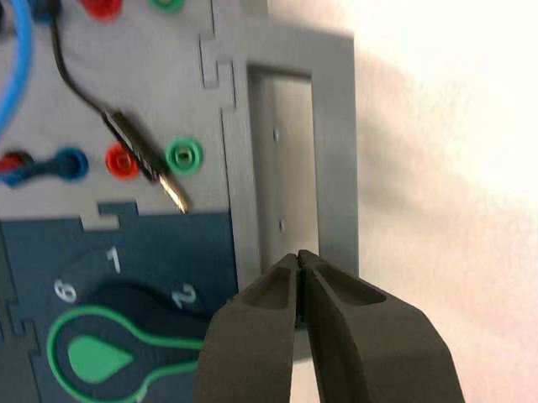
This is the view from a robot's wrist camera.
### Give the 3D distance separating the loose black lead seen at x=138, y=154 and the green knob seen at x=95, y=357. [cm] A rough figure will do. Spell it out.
eight centimetres

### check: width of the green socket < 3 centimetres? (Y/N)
Y

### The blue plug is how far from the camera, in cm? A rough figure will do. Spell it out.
fourteen centimetres

